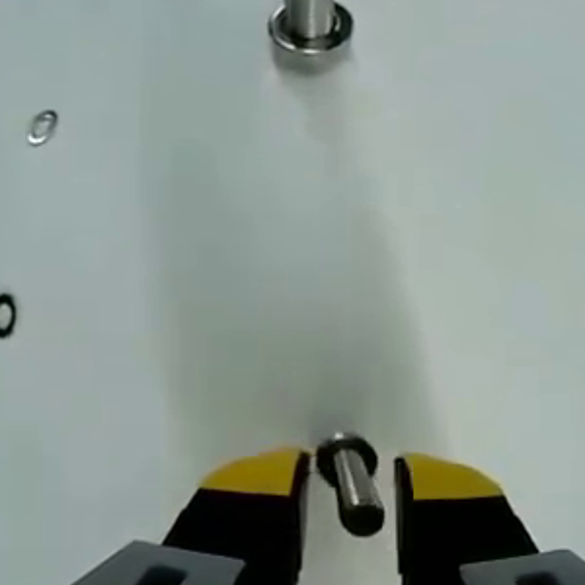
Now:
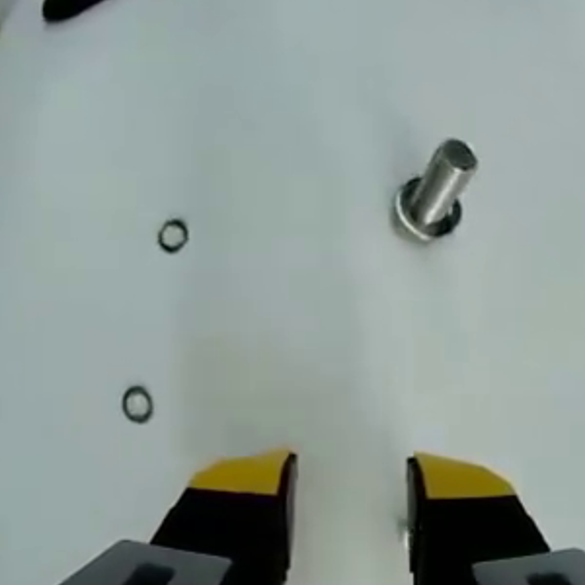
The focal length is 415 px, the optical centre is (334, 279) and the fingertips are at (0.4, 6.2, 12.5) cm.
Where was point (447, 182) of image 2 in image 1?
out of view
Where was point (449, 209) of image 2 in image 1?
[331, 15]
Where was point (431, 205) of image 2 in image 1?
[307, 12]
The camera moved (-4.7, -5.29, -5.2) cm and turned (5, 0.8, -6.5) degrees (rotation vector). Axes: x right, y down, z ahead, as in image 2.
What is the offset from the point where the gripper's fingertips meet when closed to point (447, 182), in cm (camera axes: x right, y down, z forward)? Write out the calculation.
Same point in image 1: out of view, so can't triangulate
Estimated depth ≈ 17.0 cm
Right of the camera ≈ 4.8 cm
Down from the camera ≈ -4.1 cm
From the fingertips = (right, down, depth) - fingertips = (4.8, -4.1, 17.0) - (0.4, 6.2, 12.5) = (4.4, -10.3, 4.5) cm
Would the fingertips close on that exact spot? no
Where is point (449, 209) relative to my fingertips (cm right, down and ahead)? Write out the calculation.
Same point in image 1: (331, 15)
Lens distortion: too large to triangulate
Estimated depth ≈ 20.3 cm
Right of the camera ≈ 5.8 cm
Down from the camera ≈ -3.5 cm
From the fingertips = (right, down, depth) - fingertips = (5.8, -3.5, 20.3) - (0.4, 6.2, 12.5) = (5.4, -9.7, 7.8) cm
Would the fingertips close on that exact spot? no
